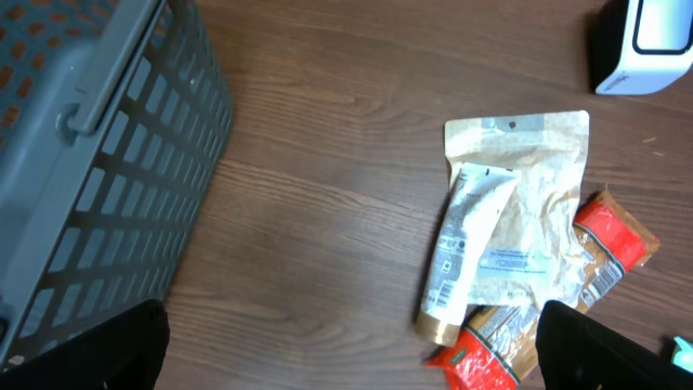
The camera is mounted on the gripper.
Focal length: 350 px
What translation of the gripper, in its own frame, lands the fingertips on the grey basket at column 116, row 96? I need it in centimetres.
12.3cm to the left, 3.8cm up, 12.0cm forward
Please report the distance between the lens and the white tube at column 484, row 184. I need it in centimetres.
41.0cm
How far should the hand move laterally to line up with the white tube? I need it in centimetres.
15.9cm to the right
